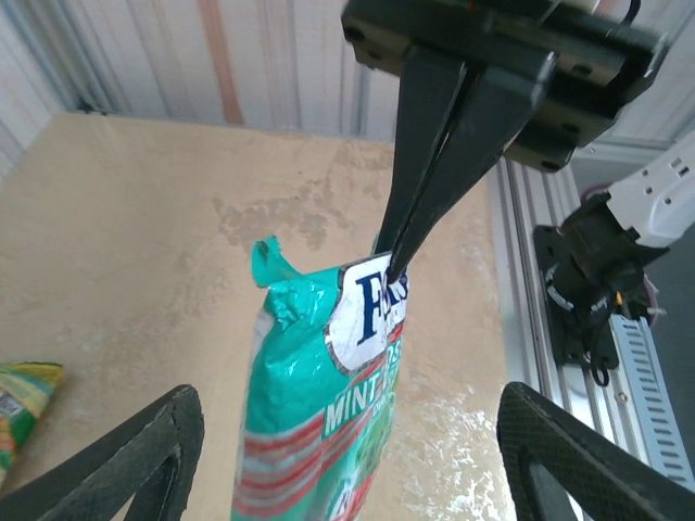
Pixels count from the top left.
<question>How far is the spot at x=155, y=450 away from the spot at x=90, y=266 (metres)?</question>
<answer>0.536 metres</answer>
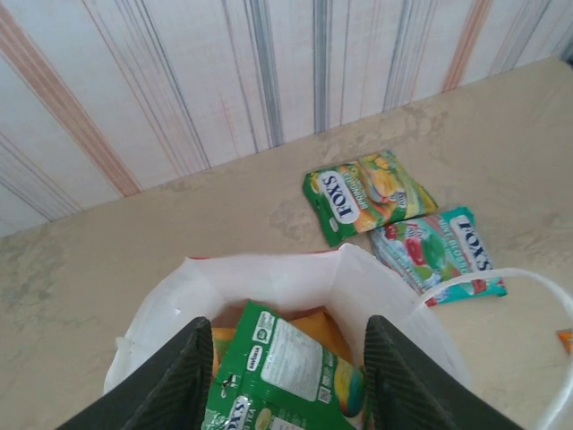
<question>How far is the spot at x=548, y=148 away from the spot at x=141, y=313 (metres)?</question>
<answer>0.668 metres</answer>
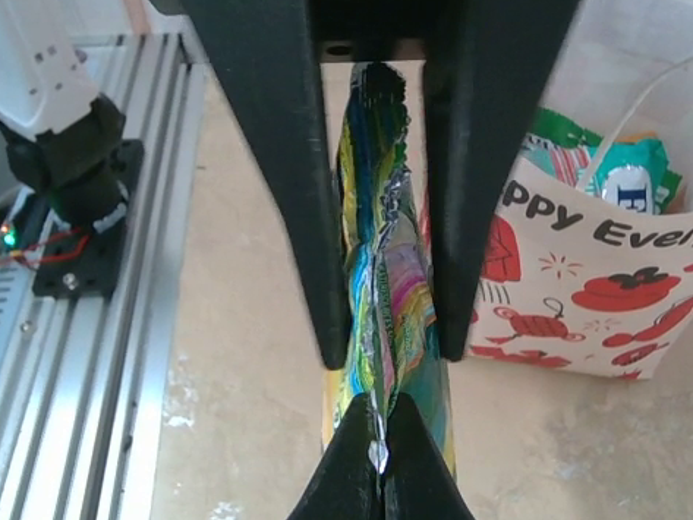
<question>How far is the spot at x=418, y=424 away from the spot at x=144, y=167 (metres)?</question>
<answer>0.604 metres</answer>
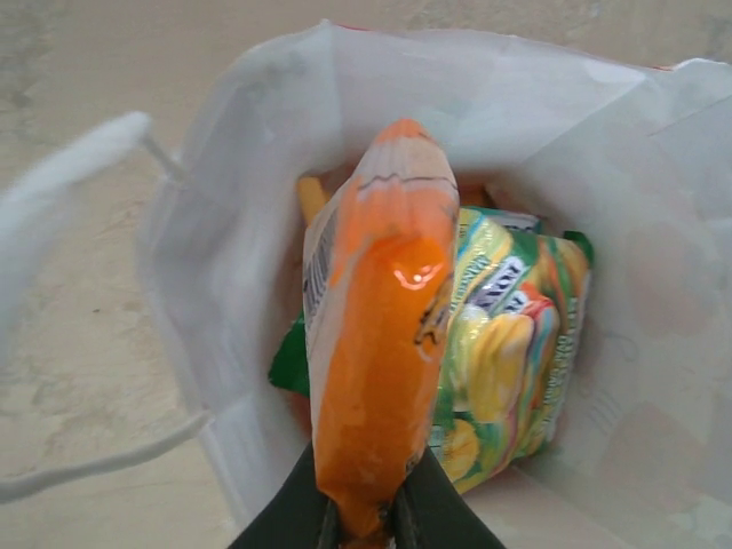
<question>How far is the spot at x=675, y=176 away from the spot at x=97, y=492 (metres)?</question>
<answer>0.454 metres</answer>
